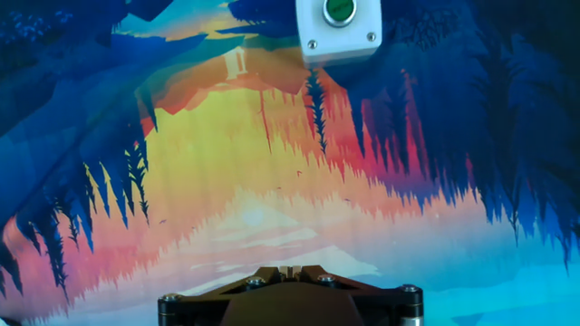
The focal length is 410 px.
the depth at the point at (210,83) in mm? Reply in plain English. Close to 444 mm.
how far away is the point at (238,179) from the camera in this shot
Report lengths in mm. Reply in plain English. The camera is 450 mm from the point at (238,179).
For the log: distance between the point at (352,20) and the point at (179,93) in mm? Reply in plain English. They're about 201 mm apart.
